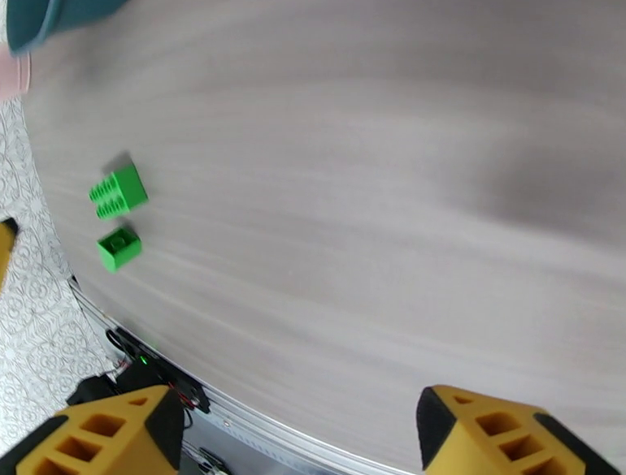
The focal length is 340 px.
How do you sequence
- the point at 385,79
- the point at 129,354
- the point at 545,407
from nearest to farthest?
the point at 385,79, the point at 545,407, the point at 129,354

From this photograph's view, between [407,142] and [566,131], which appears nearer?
[566,131]

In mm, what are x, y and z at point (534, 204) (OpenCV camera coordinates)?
(83, -13, 107)

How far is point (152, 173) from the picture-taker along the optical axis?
216 millimetres

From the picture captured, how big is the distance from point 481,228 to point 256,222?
11.5cm

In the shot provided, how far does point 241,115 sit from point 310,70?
4.4 centimetres

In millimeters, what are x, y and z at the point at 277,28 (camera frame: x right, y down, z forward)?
(-15, -89, 124)

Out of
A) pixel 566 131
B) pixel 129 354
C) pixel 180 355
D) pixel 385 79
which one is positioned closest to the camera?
pixel 566 131

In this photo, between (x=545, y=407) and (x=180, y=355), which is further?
(x=180, y=355)

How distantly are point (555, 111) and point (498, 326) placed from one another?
0.098 metres

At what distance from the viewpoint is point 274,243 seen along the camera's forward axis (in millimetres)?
186

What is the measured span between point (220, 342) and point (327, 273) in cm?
15.2

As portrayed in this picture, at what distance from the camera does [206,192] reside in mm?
194

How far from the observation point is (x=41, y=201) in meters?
0.476

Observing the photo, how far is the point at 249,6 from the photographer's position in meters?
0.124

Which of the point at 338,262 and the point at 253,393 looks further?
the point at 253,393

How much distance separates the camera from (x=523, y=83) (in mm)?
90

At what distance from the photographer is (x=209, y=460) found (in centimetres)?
60.1

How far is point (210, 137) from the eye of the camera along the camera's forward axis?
17.3cm

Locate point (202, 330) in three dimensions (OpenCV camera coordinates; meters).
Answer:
(-0.098, 0.083, 0.287)

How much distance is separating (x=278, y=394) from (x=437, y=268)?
19.9 centimetres

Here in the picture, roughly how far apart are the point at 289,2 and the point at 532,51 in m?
0.096

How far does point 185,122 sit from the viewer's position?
176mm
